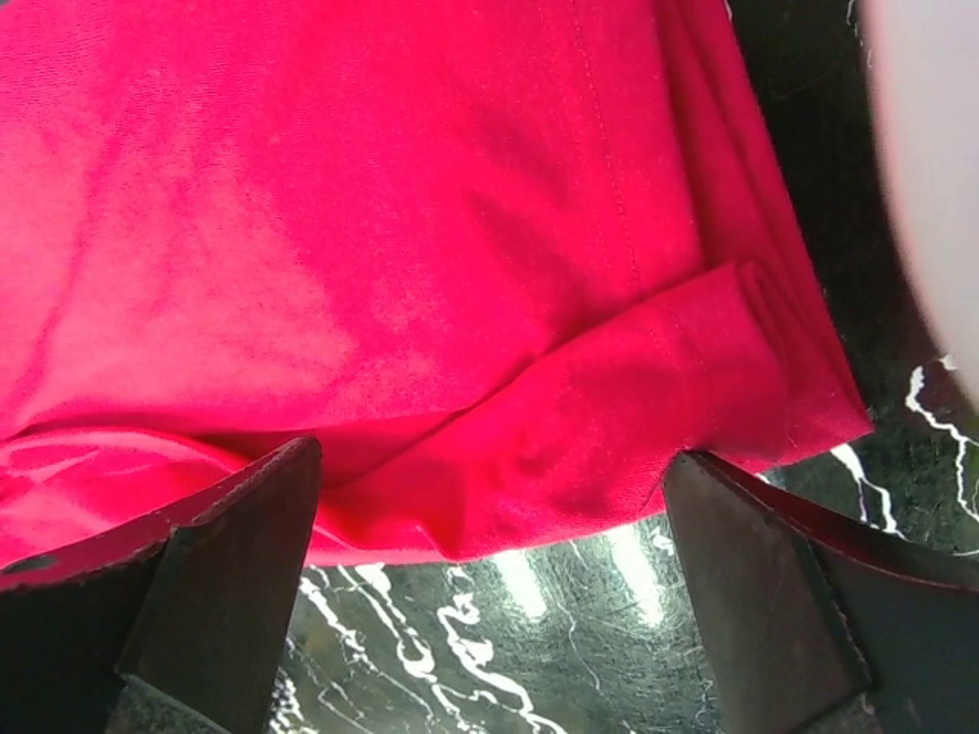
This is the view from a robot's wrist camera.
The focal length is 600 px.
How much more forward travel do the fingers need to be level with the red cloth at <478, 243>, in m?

Counting only the direction the gripper points, the red cloth at <478, 243> is ahead of the jaw tips by 0.039 m.

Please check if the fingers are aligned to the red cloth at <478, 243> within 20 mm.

no

